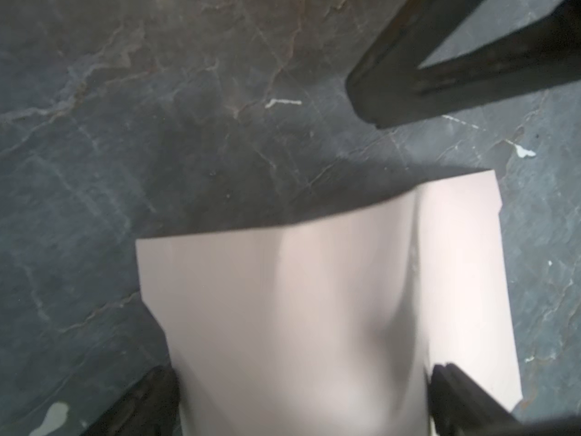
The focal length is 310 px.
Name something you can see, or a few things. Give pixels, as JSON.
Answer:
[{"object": "pink envelope", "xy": [316, 307]}]

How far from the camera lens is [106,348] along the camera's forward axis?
0.304 feet

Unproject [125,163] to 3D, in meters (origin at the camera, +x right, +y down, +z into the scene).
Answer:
(-0.048, -0.015, 0.092)

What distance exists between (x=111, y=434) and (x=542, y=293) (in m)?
0.192

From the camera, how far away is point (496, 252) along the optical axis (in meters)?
0.144

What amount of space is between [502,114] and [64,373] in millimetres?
195

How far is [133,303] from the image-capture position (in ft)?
0.310

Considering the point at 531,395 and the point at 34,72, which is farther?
the point at 531,395

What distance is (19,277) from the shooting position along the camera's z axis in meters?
0.085

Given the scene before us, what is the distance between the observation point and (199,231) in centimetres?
10.0

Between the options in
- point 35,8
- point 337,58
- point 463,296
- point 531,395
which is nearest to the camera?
point 35,8

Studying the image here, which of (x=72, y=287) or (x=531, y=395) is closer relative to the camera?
(x=72, y=287)

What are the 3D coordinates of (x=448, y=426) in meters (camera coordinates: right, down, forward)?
(0.044, 0.054, 0.087)

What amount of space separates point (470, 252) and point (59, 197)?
156mm

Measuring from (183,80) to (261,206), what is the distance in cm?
4.5

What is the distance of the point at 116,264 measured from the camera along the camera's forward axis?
92 mm

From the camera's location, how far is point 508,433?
0.201ft

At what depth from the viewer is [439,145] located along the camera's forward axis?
0.131m
